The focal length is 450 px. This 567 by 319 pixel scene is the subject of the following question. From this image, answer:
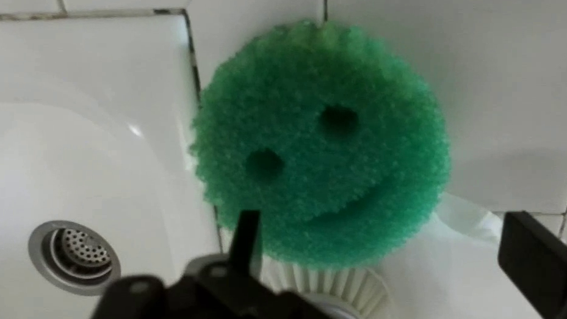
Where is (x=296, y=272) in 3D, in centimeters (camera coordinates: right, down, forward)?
(0.7, 6.1, 23.8)

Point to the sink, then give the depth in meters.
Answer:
(120, 90), 0.210 meters

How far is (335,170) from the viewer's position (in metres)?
0.17

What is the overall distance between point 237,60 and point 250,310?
3.81 inches

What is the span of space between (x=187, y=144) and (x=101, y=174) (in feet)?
0.97

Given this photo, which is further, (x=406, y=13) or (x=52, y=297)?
(x=52, y=297)

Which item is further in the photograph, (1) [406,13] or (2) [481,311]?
(2) [481,311]

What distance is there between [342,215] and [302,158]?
2.9cm

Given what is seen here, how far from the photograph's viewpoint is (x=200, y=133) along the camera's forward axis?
0.17 meters

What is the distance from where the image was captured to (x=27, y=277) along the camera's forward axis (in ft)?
1.87

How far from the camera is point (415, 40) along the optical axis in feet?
0.59

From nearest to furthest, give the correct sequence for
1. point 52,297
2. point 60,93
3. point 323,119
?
point 323,119 → point 60,93 → point 52,297

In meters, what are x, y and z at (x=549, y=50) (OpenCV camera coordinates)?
(0.105, -0.043, 0.174)

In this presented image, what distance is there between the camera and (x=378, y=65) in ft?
0.50

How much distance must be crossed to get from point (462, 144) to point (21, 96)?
0.21 meters

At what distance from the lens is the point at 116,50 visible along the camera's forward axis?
0.20 m

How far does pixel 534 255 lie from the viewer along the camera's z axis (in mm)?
135

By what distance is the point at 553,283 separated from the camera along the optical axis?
0.12 meters

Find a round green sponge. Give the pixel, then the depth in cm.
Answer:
(328, 145), 16.3 cm
